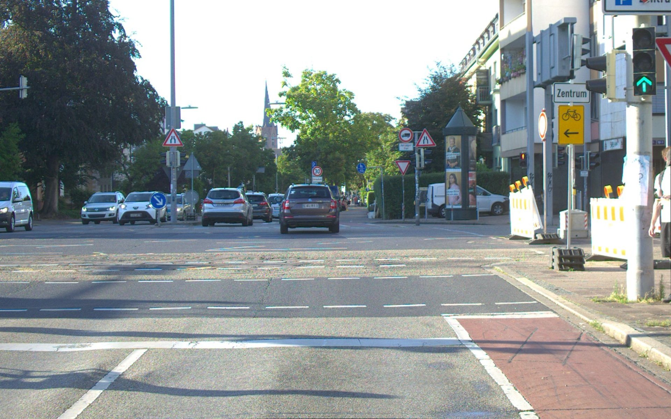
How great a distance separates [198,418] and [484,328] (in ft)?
16.4

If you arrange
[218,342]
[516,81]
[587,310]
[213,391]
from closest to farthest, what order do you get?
[213,391], [218,342], [587,310], [516,81]

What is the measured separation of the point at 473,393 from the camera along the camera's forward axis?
8.75m

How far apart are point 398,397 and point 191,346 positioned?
123 inches

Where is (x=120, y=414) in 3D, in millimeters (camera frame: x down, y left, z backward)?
(1381, 1409, -7939)

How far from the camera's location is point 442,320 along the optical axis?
13.2 m

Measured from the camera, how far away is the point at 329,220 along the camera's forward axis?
34080mm

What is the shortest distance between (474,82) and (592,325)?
6561 centimetres

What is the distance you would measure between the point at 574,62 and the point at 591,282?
81.3 ft

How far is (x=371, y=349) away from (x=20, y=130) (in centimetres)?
6513

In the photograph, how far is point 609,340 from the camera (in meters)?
11.5

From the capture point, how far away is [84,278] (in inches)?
728

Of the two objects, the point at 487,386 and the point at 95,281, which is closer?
the point at 487,386

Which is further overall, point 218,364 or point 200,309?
point 200,309

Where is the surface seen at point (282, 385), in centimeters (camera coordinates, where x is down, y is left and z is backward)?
(134, 38, -897)

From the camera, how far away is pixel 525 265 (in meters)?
19.8

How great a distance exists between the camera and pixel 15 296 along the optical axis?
1585cm

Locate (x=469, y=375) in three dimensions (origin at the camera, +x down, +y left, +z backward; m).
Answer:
(1.34, -1.08, -9.48)

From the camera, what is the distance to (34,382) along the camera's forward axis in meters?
9.24

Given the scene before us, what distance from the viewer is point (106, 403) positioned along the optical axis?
824 centimetres

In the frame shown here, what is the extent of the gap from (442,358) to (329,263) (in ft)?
35.9

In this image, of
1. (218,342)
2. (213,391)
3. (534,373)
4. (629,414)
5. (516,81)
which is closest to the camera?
(629,414)
